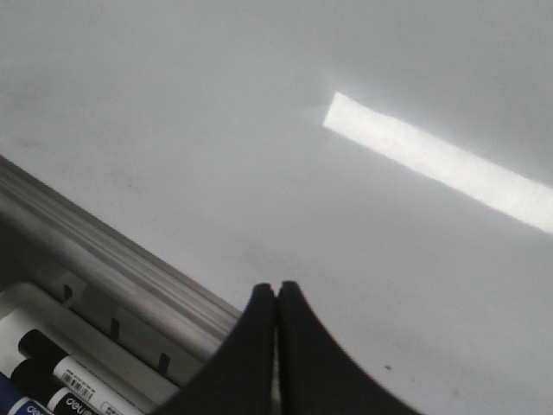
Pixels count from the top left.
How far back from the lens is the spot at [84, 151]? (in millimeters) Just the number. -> 181
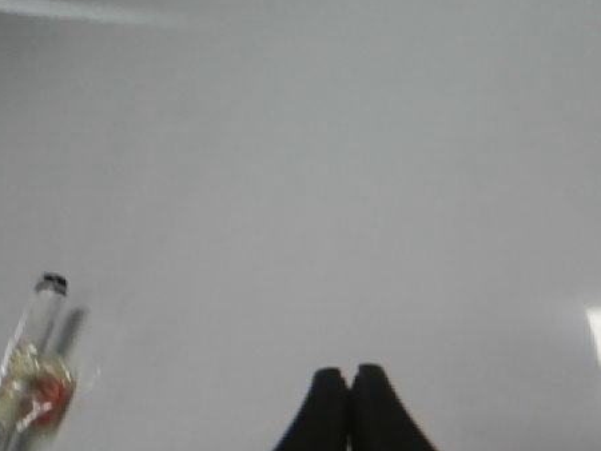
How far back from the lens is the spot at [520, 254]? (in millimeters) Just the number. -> 241
